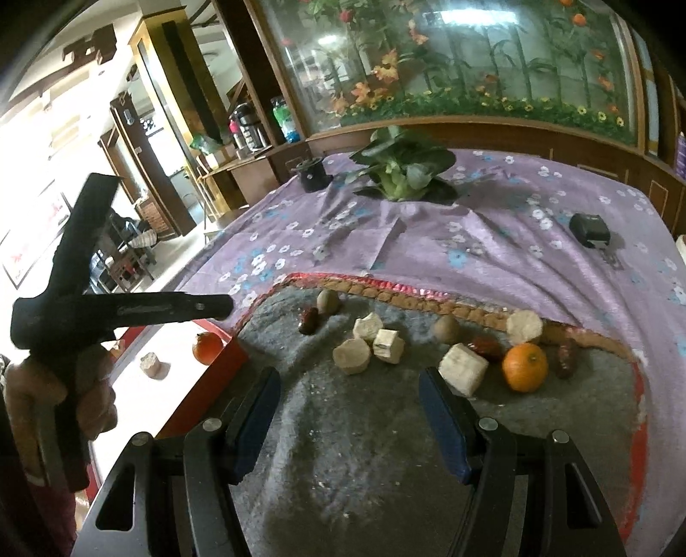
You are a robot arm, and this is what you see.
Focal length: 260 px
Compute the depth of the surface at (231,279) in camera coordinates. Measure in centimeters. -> 37.0 cm.
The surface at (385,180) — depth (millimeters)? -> 359 mm.
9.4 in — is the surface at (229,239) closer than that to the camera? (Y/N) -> N.
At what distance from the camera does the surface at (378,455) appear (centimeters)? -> 15.3 cm.
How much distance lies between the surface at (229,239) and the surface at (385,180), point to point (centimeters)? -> 32.0 cm.
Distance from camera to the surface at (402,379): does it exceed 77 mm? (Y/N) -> Y.
